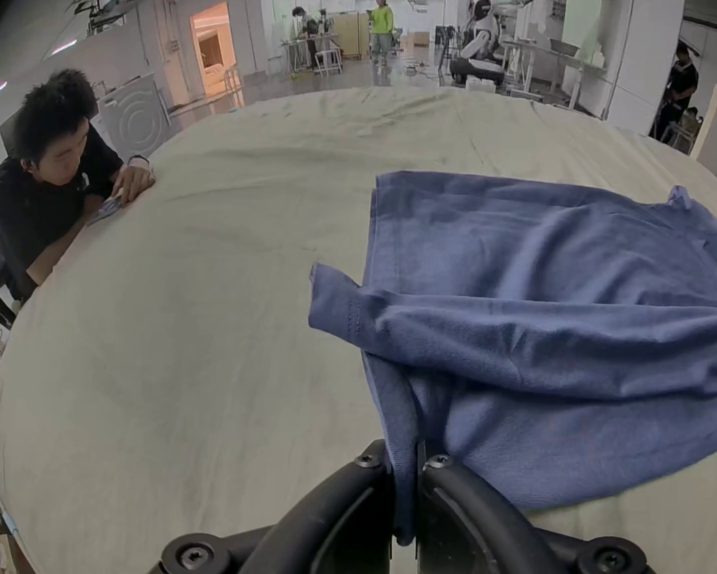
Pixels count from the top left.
1. Give me the range from the camera to the spot at (280, 313). Reply in plain English.
The spot at (280, 313) sits about 7.9 inches away.
2. For this image, determine the depth of the spot at (255, 274). Reply in plain English.
Roughly 9.1 inches from the viewpoint.
3. What's the camera depth reading for the spot at (512, 96)? Reply in plain English.
I'd estimate 107.3 inches.
